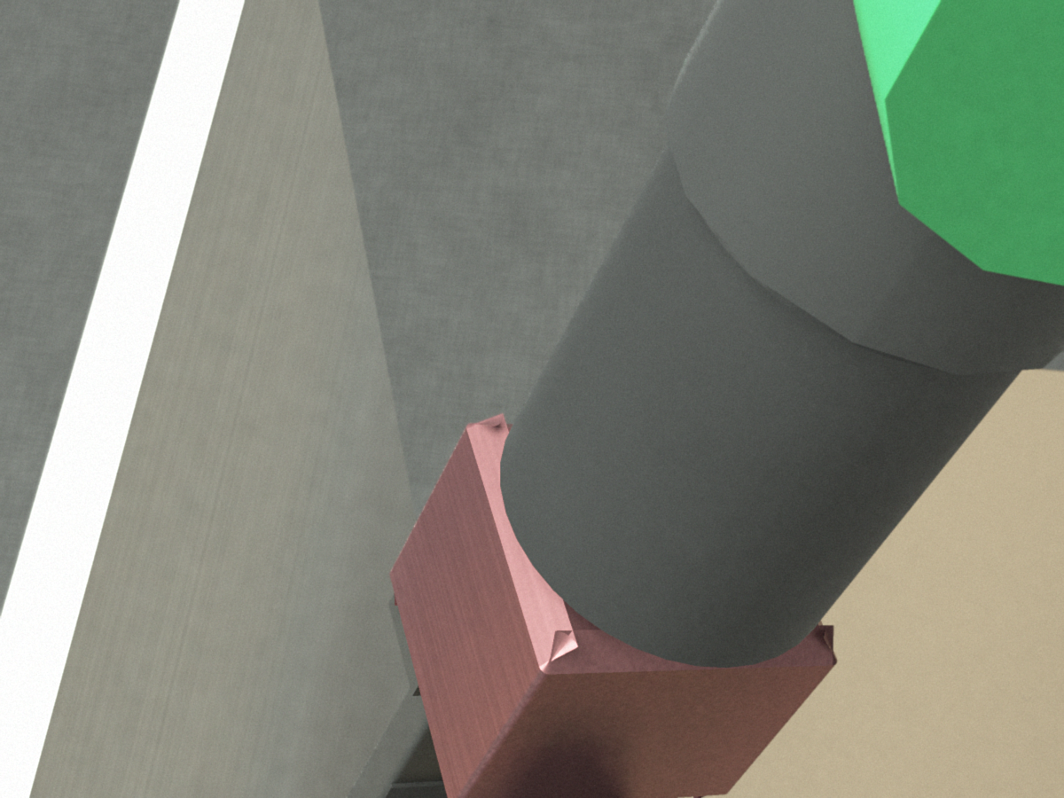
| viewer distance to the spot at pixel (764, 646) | 0.291 m |
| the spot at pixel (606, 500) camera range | 0.276 m |
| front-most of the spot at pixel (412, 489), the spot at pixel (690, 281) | the spot at pixel (690, 281) |
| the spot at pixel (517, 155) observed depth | 1.857 m |
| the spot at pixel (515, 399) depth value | 1.726 m |
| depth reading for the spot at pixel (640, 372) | 0.263 m |
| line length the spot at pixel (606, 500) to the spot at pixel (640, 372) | 0.022 m |
